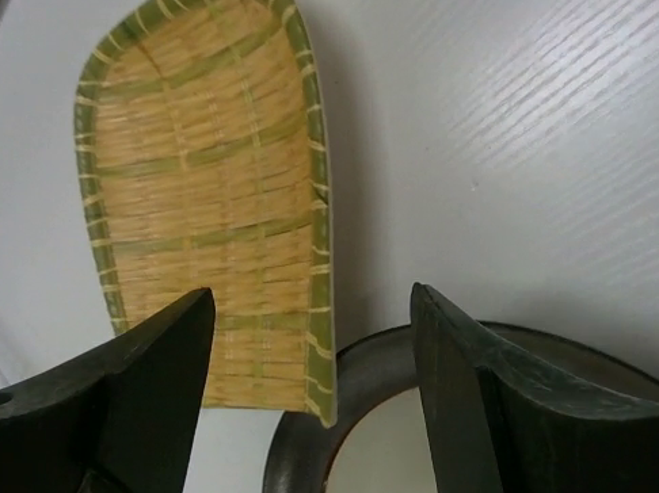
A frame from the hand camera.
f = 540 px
Is the point at (44, 365) nearer to the camera than the point at (373, 67), or the other way round? the point at (373, 67)
How big is the depth gap between the point at (286, 423) and the point at (475, 396)? In meters, please. Roughly is fine. 0.17 m
Say how far the point at (345, 121) is from the point at (44, 365). In meters, please. Roughly is fine. 0.31 m
is the point at (54, 335) nearer to camera compared to the point at (456, 268)
True or false? false
Compute the depth of the point at (345, 121) in camera coordinates. In meters, please. Roughly is fine. 0.25 m
